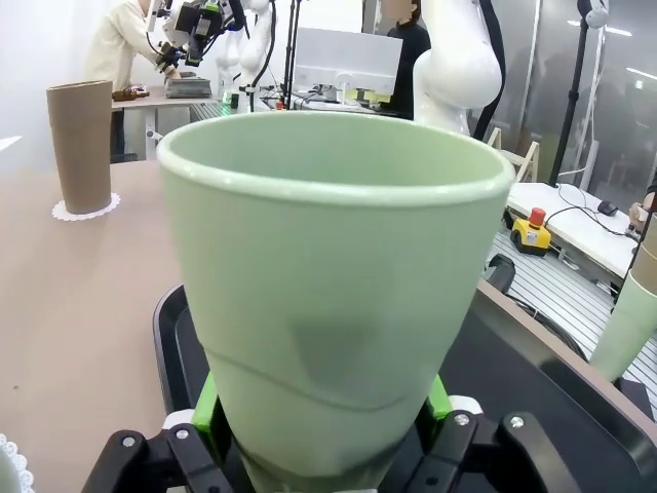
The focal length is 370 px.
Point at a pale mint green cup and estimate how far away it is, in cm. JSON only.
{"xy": [334, 233], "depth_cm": 5.4}
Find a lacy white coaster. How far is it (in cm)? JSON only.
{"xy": [60, 213], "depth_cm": 38.2}
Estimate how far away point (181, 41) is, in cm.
58.7
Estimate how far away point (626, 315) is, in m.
0.384
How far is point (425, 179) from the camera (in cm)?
10.2
